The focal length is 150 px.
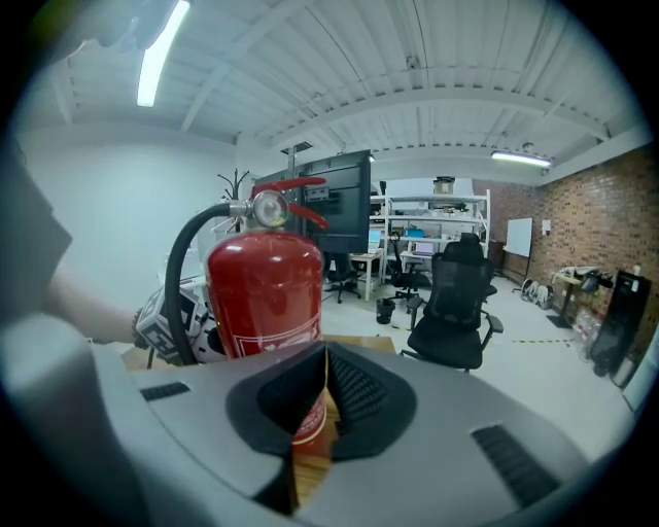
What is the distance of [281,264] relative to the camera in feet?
0.400

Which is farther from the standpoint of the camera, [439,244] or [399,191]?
[399,191]

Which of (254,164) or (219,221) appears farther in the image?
(254,164)

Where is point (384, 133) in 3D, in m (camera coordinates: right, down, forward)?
(0.997, -2.247, 2.186)

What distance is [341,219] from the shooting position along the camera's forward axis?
3.342ft

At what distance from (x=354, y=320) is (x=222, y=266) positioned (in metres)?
2.002

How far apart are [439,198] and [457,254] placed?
7.008 ft

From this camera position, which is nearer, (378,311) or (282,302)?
(282,302)

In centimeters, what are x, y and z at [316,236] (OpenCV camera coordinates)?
(-8.1, -17.9, 111.0)

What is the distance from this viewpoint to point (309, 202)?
1.024m

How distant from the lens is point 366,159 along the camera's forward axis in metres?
0.885

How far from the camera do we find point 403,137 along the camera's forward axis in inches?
87.40

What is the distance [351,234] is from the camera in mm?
997

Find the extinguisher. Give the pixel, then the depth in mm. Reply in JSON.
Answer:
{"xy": [267, 288], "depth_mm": 116}

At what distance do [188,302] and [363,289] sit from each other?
2688 mm

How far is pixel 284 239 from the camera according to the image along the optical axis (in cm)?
13.6

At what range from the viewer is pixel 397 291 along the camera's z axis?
2509 millimetres

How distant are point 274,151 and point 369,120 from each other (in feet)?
5.942
